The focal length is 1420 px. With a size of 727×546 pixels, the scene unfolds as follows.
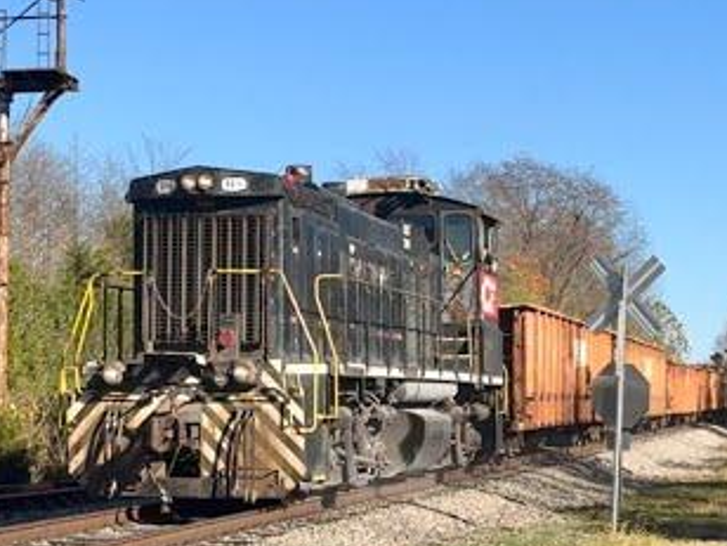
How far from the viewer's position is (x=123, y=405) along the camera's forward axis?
15732 millimetres

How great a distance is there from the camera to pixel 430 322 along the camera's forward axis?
882 inches

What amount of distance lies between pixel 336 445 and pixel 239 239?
3.14m

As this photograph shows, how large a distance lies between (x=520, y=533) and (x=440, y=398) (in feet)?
18.2

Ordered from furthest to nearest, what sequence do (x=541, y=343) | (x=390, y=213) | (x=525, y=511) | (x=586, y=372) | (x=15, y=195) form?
(x=15, y=195), (x=586, y=372), (x=541, y=343), (x=390, y=213), (x=525, y=511)

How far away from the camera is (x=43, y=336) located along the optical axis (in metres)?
30.3

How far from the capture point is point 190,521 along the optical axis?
675 inches

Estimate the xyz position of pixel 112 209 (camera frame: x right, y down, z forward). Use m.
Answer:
(-9.96, -2.53, 56.11)

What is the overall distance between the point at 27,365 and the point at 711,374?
34.8 m

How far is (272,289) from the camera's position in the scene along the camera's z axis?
53.4ft

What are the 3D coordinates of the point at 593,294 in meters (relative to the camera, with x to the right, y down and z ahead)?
(12.23, 1.12, 75.26)

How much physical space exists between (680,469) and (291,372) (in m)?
18.1

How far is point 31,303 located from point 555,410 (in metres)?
11.5

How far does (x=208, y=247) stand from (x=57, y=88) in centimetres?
1157

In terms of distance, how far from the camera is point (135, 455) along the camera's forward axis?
614 inches

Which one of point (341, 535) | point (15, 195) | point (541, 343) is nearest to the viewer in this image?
point (341, 535)

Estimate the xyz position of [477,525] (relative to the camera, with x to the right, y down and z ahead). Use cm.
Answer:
(144, 318, 1791)

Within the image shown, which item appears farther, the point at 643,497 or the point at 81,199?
the point at 81,199

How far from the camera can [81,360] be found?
16.5m

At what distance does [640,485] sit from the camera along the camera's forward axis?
25811 mm

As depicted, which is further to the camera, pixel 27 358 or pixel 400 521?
pixel 27 358

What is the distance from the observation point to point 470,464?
25.7m

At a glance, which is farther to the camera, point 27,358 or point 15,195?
point 15,195
